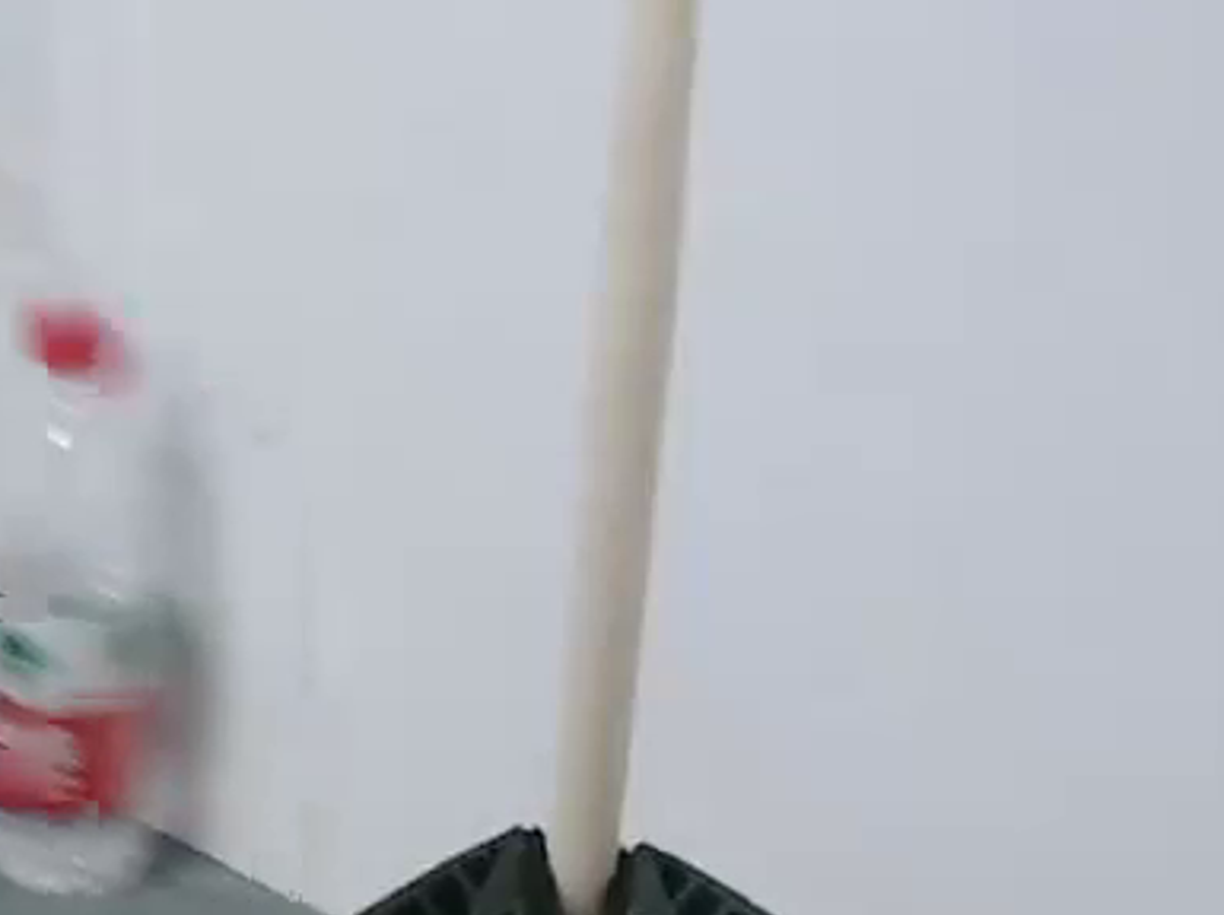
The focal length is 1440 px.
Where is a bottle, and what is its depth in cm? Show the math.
Position in the image: (68, 700)
Opposite edges: (64, 891), (73, 306)
Size in the image = sqrt((73 - 64)^2 + (891 - 306)^2) = 585 px
Actual size ≈ 24.6 cm
Distance = focal length * actual size / size in the image = 1440 * 24.6 / 585 = 60.6 cm
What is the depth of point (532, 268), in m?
0.54
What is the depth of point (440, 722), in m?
0.61
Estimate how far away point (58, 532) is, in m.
0.59
